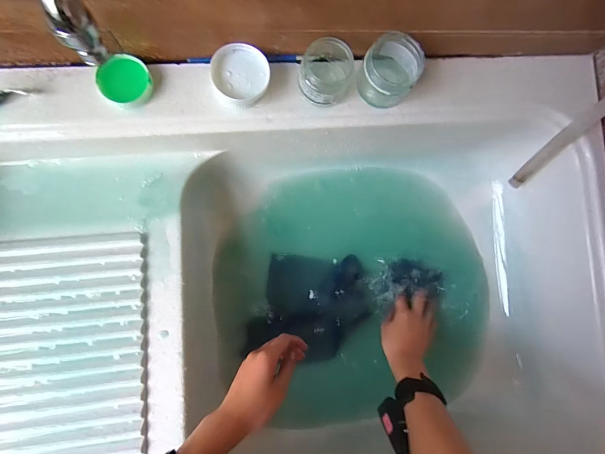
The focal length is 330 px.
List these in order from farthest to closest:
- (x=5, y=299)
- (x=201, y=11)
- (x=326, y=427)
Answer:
(x=326, y=427), (x=5, y=299), (x=201, y=11)

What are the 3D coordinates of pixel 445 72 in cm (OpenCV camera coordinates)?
(17.9, -19.4, 41.8)

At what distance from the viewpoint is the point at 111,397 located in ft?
1.31

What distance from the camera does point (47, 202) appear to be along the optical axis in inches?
17.51

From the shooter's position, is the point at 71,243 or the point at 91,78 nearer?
the point at 91,78

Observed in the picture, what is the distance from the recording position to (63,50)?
0.38 m

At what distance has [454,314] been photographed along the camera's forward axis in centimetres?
57.7

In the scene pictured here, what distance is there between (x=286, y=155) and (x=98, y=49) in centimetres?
32.3

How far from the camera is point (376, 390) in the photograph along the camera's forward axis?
0.54 m

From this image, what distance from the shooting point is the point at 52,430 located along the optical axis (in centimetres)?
38.9

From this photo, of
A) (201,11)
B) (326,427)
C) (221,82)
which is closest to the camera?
(201,11)

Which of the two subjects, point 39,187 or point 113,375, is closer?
point 113,375

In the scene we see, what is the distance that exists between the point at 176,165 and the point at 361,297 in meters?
0.36

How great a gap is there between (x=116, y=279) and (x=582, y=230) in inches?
24.46

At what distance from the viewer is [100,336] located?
410 millimetres

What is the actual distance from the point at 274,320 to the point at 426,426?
260 mm

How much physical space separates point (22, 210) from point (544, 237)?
2.411ft

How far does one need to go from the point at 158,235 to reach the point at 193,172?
0.323ft

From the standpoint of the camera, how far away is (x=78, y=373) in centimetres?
40.1

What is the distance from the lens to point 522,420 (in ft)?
1.69

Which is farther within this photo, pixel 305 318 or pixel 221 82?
pixel 305 318

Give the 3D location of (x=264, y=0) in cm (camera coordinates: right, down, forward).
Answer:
(-3.7, -21.6, 31.9)

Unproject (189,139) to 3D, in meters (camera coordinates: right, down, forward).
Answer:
(-0.157, -0.121, 0.463)
